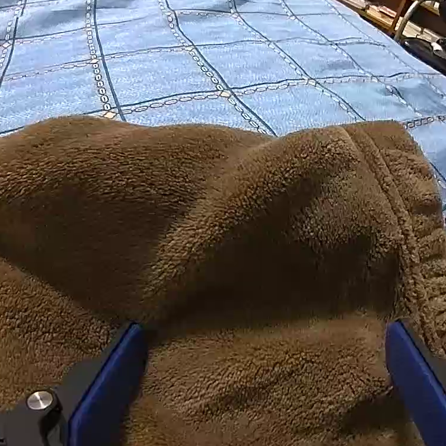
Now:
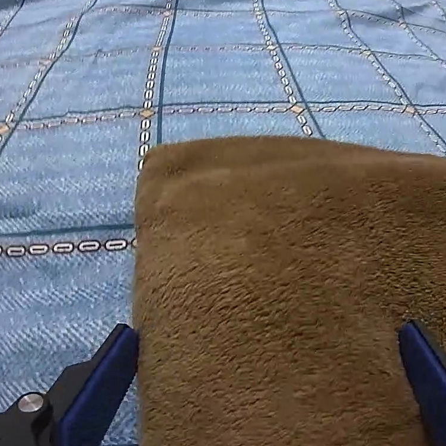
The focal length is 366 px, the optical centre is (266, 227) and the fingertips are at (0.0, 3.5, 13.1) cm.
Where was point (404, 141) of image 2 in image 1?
[212, 124]
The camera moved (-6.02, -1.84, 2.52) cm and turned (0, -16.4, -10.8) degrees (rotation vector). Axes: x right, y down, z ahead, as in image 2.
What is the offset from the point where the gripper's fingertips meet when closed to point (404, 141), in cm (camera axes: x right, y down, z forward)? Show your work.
Match in image 1: (212, 124)
Lens distortion: too large to triangulate
Depth by eye ≈ 31.1 cm
Right of the camera ≈ 12.5 cm
Down from the camera ≈ -7.9 cm
From the fingertips = (right, down, depth) - fingertips = (12.5, -7.9, 31.1) - (0.0, 3.5, 13.1) = (12.5, -11.4, 18.0) cm
If I closed now, would that point be between the fingertips? no
